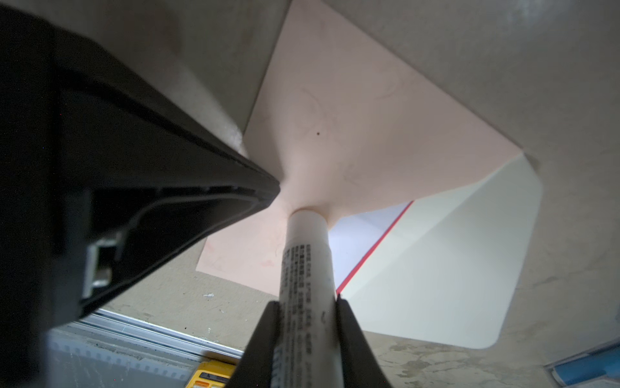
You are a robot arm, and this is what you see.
What's the distance to the white glue stick at (307, 262) from the camera position? I need it in cm. A rough figure will do. Format: JSON
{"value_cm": 9}
How much further from the camera does the spot at pixel (316, 135) appear to be than the spot at pixel (231, 17)? I need it in cm. A rough figure will do. Format: JSON
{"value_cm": 2}
Tell me whether the letter at (362, 242) is closer to the camera than the spot at pixel (190, 90). Format: JSON
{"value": false}
What depth would a depth sensor at the camera report for the spot at pixel (477, 371)? I need it in cm. A rough figure will do. Format: JSON
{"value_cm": 23}
Does the spot at pixel (506, 285) lie farther from the camera than the spot at pixel (527, 60)? Format: JSON
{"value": true}
What's the range from the camera to the spot at pixel (292, 135)? I need it in cm. A rough figure will do. Format: JSON
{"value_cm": 10}
